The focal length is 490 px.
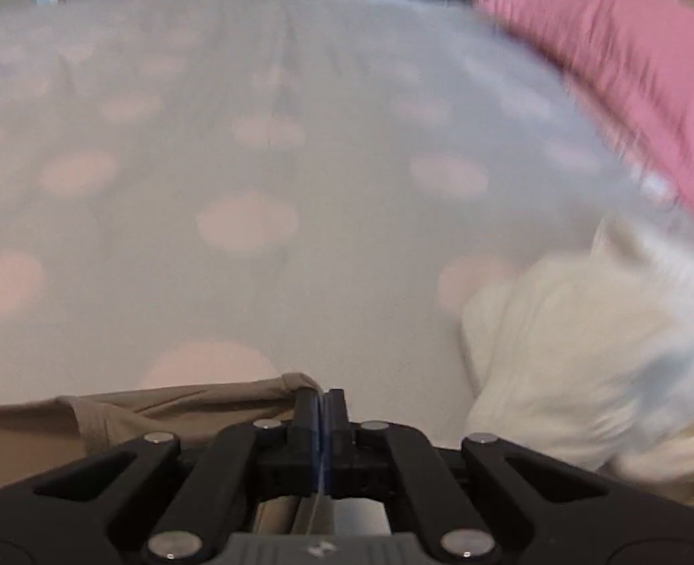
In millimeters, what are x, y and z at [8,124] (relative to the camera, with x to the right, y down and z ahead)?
(-375, -178, 448)

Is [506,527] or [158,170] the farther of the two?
[158,170]

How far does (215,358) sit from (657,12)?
80.4 centimetres

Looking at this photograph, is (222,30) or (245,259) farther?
(222,30)

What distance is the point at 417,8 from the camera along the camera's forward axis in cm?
102.5

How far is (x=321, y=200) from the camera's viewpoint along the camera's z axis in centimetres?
37.6

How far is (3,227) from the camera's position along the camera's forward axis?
0.315 metres

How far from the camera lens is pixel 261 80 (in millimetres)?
563

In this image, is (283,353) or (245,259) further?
(245,259)

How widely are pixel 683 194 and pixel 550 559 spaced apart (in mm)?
553

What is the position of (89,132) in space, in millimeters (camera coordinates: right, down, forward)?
(-254, -150, 438)

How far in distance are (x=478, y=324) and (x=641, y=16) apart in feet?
2.192

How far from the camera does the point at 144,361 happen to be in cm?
24.6

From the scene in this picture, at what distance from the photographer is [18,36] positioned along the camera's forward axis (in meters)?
0.758

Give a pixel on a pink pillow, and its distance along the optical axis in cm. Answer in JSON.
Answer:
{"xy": [684, 99], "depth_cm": 49.6}

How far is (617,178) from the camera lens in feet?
1.583

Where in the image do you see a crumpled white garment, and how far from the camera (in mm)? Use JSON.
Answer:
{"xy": [631, 352], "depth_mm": 176}

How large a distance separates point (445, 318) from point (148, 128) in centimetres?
33.8

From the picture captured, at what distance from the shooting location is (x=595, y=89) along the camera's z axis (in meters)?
0.635
